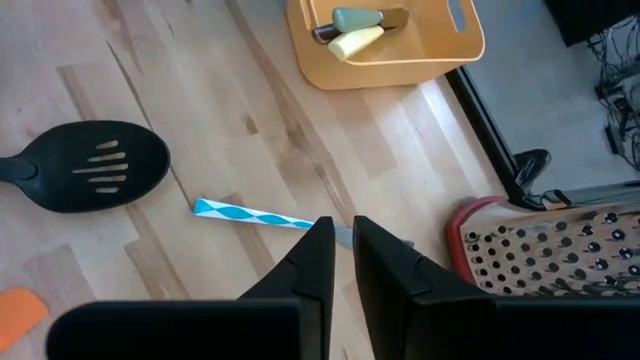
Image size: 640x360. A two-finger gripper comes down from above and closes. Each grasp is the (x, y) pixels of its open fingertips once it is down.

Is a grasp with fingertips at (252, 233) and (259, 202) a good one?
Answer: Yes

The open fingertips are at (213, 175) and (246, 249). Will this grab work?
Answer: Yes

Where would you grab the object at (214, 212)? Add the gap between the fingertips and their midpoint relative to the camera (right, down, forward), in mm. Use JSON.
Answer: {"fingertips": [[242, 237], [252, 196]], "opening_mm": 38, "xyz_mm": [-63, 35, 292]}

